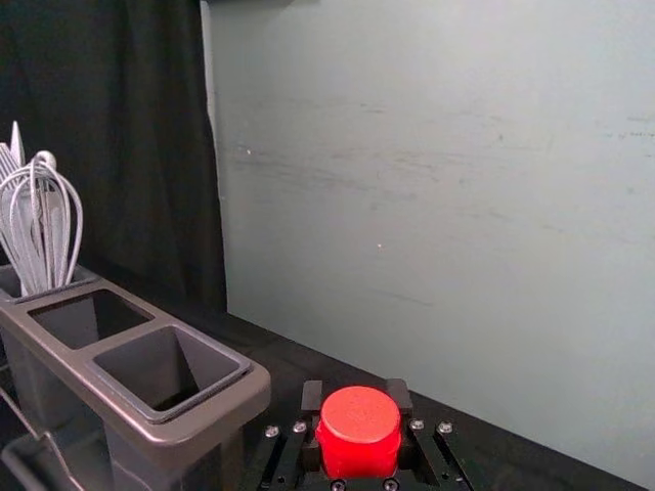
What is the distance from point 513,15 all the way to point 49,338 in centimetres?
63.1

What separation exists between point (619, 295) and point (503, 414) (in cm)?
28.6

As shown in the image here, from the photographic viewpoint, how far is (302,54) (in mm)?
729

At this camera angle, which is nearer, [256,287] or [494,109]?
[494,109]

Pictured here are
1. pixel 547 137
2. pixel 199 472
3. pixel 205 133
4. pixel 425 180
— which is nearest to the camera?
pixel 199 472

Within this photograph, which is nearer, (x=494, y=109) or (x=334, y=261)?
(x=494, y=109)

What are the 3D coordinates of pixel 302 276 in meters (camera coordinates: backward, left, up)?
(-0.867, 0.052, -0.065)

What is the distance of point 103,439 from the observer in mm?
330

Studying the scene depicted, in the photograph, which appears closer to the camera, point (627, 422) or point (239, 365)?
point (239, 365)

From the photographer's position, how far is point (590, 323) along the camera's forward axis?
0.584 metres

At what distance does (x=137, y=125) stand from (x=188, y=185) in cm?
15.6

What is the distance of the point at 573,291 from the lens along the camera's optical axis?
0.585 meters

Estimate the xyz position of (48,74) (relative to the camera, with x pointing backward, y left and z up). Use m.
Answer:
(-0.701, 0.489, 0.303)

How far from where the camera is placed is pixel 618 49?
491 millimetres

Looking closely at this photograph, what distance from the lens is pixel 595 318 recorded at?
0.579 m

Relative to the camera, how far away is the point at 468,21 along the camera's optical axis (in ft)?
1.873

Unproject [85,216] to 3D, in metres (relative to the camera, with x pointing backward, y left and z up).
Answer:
(-0.818, 0.493, 0.062)

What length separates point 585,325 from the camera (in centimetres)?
58.8

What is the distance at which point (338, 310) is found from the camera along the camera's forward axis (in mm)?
837

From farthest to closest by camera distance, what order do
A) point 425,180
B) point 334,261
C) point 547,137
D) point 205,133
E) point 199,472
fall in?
point 205,133, point 334,261, point 425,180, point 547,137, point 199,472

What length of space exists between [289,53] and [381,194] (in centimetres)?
31.5

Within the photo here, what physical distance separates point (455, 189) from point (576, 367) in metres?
0.329

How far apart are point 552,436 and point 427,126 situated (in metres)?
0.549
